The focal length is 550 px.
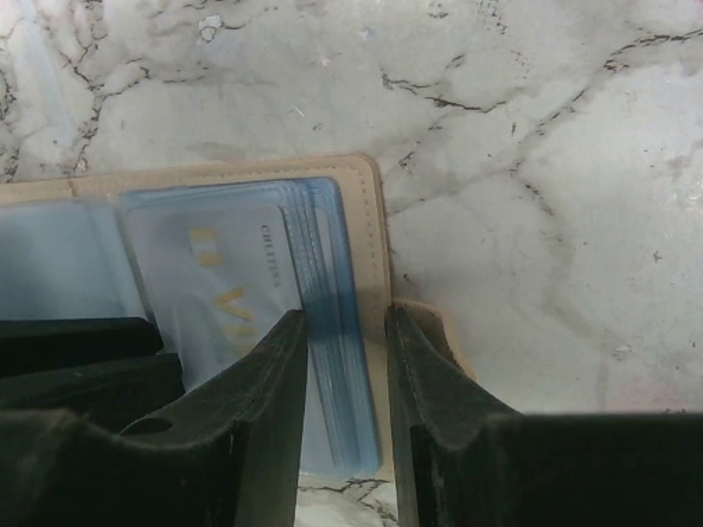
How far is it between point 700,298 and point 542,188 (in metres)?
0.045

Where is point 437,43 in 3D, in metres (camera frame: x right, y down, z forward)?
(0.020, -0.050, 0.123)

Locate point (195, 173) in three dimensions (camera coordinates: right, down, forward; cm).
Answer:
(-4.6, -2.7, 16.2)

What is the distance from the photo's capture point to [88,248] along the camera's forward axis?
18.1 cm

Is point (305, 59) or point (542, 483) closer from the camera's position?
point (542, 483)

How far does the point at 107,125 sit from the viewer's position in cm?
16.7

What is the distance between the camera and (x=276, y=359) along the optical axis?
0.105 metres

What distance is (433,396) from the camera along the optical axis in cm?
8.5

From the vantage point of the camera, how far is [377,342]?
15.6cm

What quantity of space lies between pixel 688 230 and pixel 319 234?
3.49 inches

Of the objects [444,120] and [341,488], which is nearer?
[444,120]

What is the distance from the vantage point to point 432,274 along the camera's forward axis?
0.146m

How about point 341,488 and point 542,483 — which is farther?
point 341,488

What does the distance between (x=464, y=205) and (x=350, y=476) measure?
9.4 centimetres

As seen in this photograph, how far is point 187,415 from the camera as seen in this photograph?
0.080 meters

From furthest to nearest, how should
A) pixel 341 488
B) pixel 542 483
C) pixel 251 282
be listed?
1. pixel 341 488
2. pixel 251 282
3. pixel 542 483

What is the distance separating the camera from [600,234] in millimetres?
126

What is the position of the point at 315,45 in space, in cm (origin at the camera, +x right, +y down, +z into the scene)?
(-0.9, -5.4, 13.4)

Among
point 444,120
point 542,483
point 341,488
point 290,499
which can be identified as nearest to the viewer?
point 542,483

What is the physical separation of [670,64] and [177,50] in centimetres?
12.1

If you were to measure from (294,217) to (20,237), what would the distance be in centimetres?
11.1

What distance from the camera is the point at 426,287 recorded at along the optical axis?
0.487 feet

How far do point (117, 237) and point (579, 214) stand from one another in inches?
5.37
